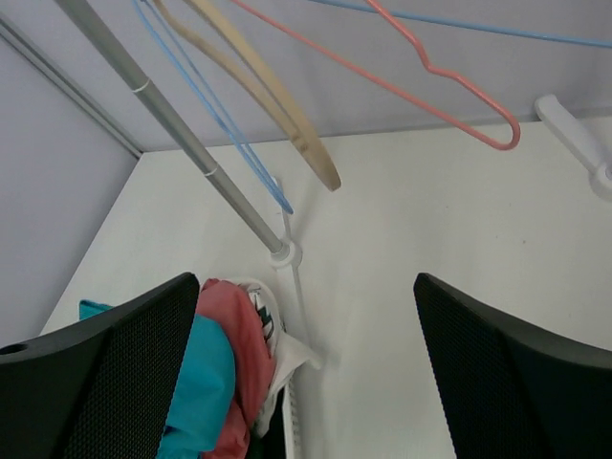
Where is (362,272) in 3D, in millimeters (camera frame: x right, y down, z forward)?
(84, 64, 598)

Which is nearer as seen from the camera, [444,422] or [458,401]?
[458,401]

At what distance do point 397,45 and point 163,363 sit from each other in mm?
611

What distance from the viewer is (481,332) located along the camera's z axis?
0.308 ft

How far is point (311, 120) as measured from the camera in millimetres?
781

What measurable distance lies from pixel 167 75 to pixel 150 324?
781mm

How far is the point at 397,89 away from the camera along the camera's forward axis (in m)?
0.640

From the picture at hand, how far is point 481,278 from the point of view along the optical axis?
524 mm

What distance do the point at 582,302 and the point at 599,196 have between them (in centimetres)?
16.2

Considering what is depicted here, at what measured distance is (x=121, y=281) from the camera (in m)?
0.801

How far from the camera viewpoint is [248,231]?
73.5 cm

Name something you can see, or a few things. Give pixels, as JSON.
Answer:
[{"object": "tan wooden hanger", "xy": [277, 105]}]

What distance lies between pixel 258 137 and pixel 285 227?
289 millimetres

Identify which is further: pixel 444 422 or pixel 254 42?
pixel 254 42

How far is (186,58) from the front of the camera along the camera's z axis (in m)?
0.693

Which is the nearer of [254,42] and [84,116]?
[254,42]

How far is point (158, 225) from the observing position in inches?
33.54

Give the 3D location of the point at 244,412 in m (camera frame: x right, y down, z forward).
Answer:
(-0.077, 0.211, 0.433)
